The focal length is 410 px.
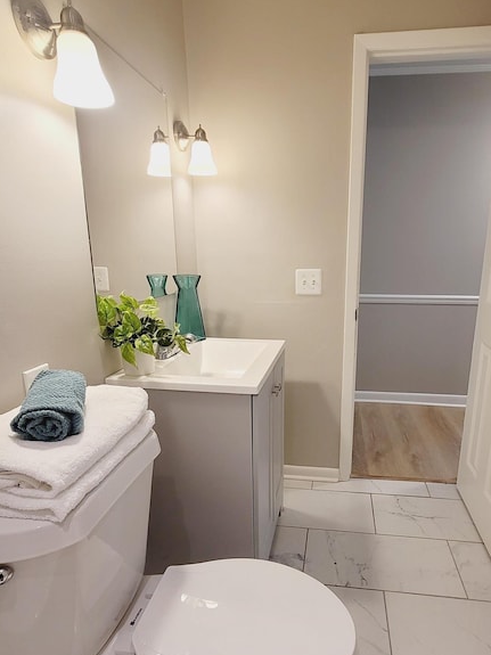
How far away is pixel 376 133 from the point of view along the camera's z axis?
114 inches

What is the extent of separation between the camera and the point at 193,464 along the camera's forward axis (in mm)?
1297

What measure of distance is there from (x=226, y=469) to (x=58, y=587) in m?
0.62

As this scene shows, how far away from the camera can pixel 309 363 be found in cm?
203

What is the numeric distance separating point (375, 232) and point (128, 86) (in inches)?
82.8

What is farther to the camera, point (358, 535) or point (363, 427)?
point (363, 427)

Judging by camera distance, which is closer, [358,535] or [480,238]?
[358,535]

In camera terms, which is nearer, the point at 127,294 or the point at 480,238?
the point at 127,294

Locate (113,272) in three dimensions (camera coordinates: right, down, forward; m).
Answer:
(-0.40, -0.16, 1.35)

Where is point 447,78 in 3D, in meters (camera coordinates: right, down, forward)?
(1.35, -1.65, 2.75)

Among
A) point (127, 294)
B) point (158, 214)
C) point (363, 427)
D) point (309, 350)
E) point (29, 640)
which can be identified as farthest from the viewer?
point (363, 427)

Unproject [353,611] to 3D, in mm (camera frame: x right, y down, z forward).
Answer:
(369, 967, 1316)

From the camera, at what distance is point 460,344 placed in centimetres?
303

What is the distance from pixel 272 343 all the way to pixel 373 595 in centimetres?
99

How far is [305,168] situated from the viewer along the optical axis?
1.87 metres

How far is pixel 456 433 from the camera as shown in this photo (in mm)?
2591

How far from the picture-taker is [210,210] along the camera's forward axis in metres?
2.01

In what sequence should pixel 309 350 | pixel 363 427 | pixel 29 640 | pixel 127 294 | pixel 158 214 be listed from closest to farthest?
pixel 29 640 → pixel 127 294 → pixel 158 214 → pixel 309 350 → pixel 363 427

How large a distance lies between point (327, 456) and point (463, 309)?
1706 millimetres

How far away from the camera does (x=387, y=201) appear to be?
298cm

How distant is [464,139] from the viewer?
2792mm

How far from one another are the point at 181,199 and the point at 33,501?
1.45 metres

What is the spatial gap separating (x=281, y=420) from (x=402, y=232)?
199 centimetres
